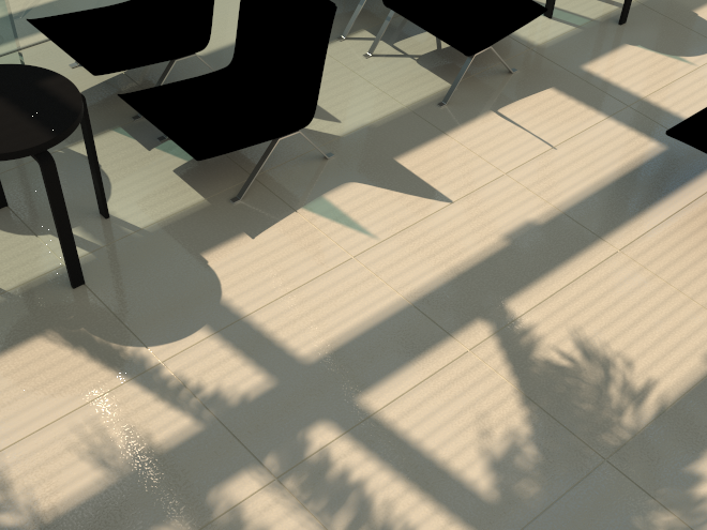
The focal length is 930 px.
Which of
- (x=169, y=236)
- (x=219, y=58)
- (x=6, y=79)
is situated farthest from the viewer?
(x=219, y=58)

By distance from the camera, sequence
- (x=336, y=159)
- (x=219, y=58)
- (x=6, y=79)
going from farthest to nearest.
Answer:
(x=219, y=58) → (x=336, y=159) → (x=6, y=79)

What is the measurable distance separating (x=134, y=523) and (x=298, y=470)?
2.22 ft

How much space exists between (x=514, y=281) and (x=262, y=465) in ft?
5.43

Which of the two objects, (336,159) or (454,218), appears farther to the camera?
(336,159)

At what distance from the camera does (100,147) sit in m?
5.35

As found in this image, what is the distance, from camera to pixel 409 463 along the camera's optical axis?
3823 mm

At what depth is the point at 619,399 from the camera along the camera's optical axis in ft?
13.5

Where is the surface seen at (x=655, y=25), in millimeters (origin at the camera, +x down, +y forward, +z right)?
(-1651, 6689, 2099)

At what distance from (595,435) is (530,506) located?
502 millimetres

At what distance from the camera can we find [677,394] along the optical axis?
4163 mm

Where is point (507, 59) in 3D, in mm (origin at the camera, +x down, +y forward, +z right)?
(-1316, 6250, 1000)

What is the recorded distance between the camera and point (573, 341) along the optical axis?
4390 millimetres

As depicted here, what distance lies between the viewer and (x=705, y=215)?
203 inches

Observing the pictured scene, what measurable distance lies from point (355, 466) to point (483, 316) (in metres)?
1.09

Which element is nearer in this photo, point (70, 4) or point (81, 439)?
point (81, 439)

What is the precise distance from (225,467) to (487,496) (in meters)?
1.08

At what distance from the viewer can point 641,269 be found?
15.7ft

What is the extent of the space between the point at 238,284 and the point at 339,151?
3.96 feet

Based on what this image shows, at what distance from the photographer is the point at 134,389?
160 inches

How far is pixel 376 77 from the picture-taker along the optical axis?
6011 mm

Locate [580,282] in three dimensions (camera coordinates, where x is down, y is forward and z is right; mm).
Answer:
(86, 4698, 1143)

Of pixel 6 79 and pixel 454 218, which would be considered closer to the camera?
pixel 6 79
